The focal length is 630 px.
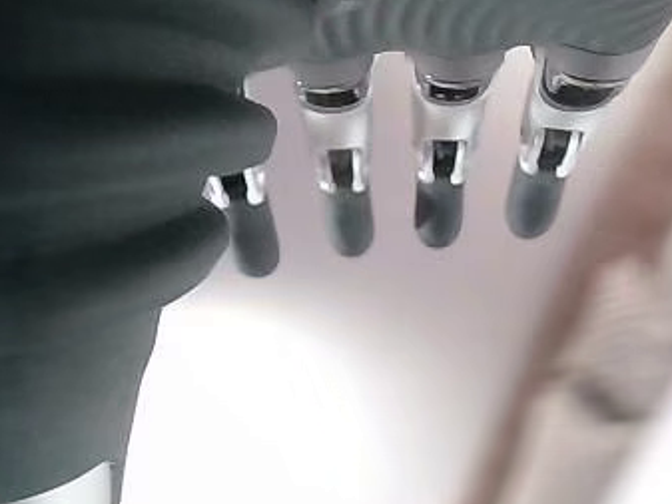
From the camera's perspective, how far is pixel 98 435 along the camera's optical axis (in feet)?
0.263

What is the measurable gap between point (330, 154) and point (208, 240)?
10.3cm

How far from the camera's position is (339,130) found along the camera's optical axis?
0.172 metres

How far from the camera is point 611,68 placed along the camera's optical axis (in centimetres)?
12.5

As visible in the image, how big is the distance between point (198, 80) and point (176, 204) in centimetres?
1.3

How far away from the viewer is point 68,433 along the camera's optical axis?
0.077m

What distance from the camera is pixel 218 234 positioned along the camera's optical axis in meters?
0.083

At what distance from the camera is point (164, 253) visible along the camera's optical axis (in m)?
0.074

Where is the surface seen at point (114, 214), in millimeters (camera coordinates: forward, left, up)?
(68, 23, 4)

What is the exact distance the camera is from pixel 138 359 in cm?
8.0

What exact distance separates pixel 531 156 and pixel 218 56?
0.382 feet

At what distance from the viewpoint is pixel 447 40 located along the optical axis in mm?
114

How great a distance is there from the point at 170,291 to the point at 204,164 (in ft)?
0.050

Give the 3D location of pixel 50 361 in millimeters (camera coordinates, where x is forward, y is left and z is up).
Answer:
(71, 31, -12)

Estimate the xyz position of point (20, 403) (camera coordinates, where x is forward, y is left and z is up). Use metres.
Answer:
(0.071, 0.035, -0.017)

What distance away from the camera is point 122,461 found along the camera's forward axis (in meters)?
0.088

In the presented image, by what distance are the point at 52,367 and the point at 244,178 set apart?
0.108 meters
